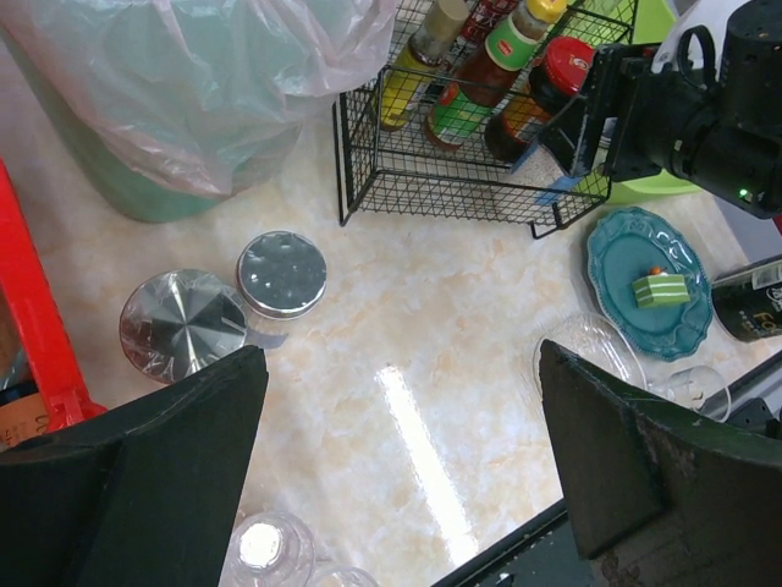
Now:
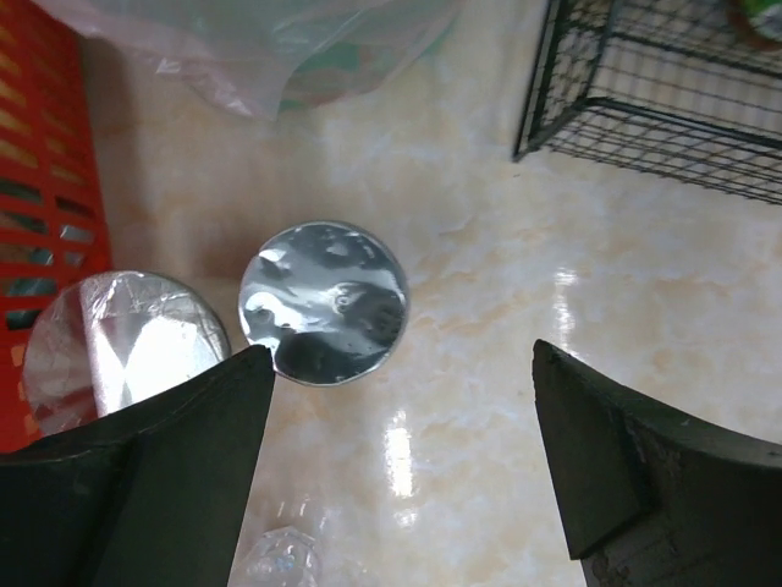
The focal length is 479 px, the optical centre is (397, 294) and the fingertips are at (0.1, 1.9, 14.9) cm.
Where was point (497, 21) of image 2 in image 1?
[310, 152]
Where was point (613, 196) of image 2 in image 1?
[404, 236]
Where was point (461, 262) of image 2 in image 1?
[327, 291]
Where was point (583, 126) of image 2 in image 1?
[376, 190]
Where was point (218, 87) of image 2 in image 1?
[201, 176]
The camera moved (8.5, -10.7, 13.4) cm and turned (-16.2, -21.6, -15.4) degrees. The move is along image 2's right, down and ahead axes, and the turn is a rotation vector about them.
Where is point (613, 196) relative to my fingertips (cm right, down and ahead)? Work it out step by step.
Same point in image 1: (404, 236)
Lens distortion: small
With the camera's turn undone = (404, 236) rotated by (16.2, 21.6, 15.4) degrees = (642, 109)
Disparity in y = 109 - 196 = -87 px
Pixels from centre = 109 - 294 = -185 px
Depth = (focal length * move down - pixels from centre * move ahead) / disparity = (479 * (-10.7) - (-185) * 13.4) / (-87) = (-5125.3 - (-2479)) / (-87) = -2646.3 / (-87) = 30.4 cm
Right of the camera ≈ 13.9 cm
Down from the camera ≈ -6.3 cm
Offset = (right, down, depth) - fingertips = (13.9, -6.3, 30.4) - (0.1, 1.9, 14.9) = (13.8, -8.2, 15.5) cm
Would the fingertips close on that exact spot? no
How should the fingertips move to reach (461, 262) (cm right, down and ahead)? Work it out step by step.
Same point in image 1: (327, 291)
Lens distortion: small
With the camera's turn undone = (327, 291) rotated by (16.2, 21.6, 15.4) degrees = (533, 156)
Disparity in y = 156 - 262 = -106 px
Pixels from centre = 156 - 294 = -138 px
Depth = (focal length * move down - pixels from centre * move ahead) / disparity = (479 * (-10.7) - (-138) * 13.4) / (-106) = (-5125.3 - (-1849.2)) / (-106) = -3276.1 / (-106) = 30.9 cm
Right of the camera = (x - centre x) * depth / focal length = (461 - 397) * 30.9 / 479 = 4.1 cm
Down from the camera = (y - centre y) * depth / focal length = (262 - 294) * 30.9 / 479 = -2.1 cm
Offset = (right, down, depth) - fingertips = (4.1, -2.1, 30.9) - (0.1, 1.9, 14.9) = (4.0, -4.0, 16.0) cm
Would the fingertips close on that exact spot? no
